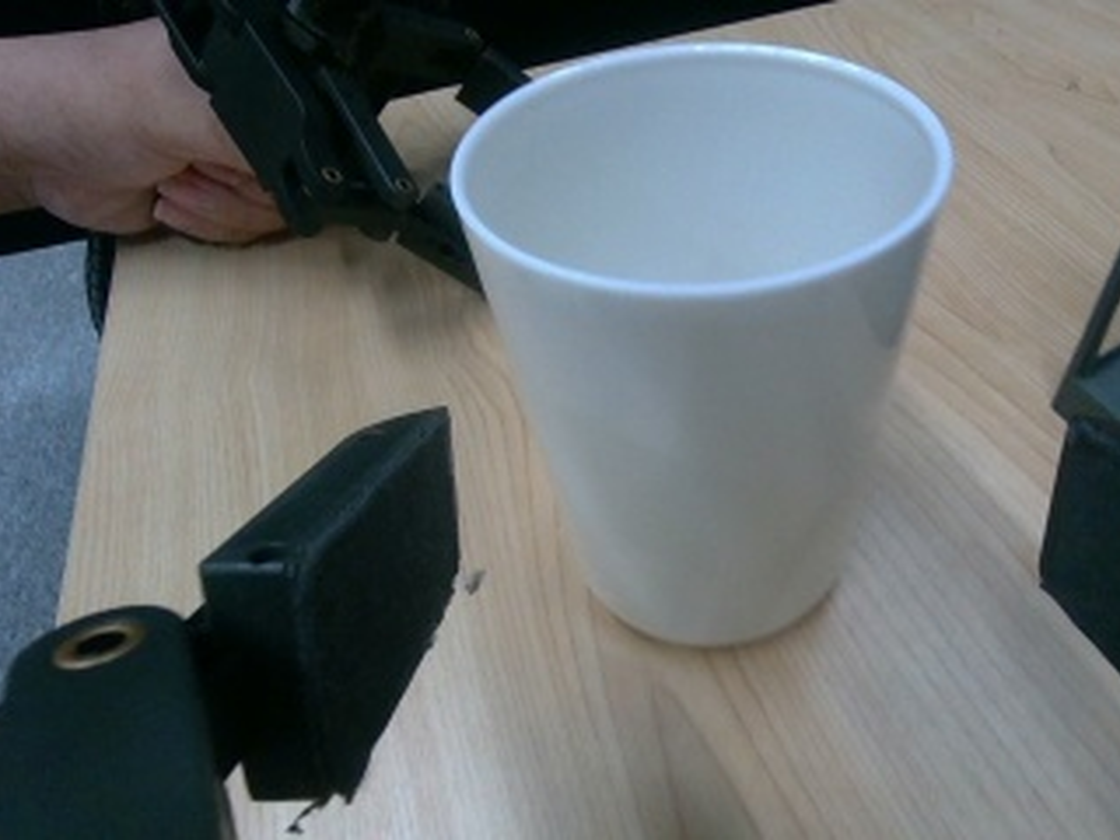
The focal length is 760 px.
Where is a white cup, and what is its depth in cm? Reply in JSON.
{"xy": [698, 183], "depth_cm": 15.0}
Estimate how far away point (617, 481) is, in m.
0.125
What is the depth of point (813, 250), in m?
0.150
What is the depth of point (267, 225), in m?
0.275
